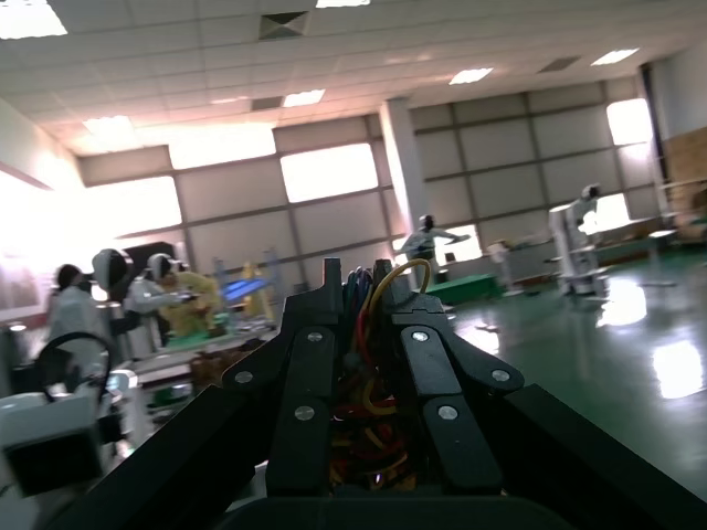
Question: What is the distance between the camera and pixel (541, 168)? A rough figure will do.
Answer: 7.6 metres

Question: Depth reading at pixel (569, 194)? A rough figure will do.
Answer: 7.7 metres

Question: From where this photo was taken, how far away is pixel (452, 144)? A rough figure will do.
Answer: 7.4 metres

Question: Using depth, how far is pixel (295, 134) from pixel (452, 144)? A rough figure will do.
Answer: 2.4 metres

Question: Could you estimate how far pixel (521, 163) is from the camera? A rough figure will do.
Answer: 7.6 metres

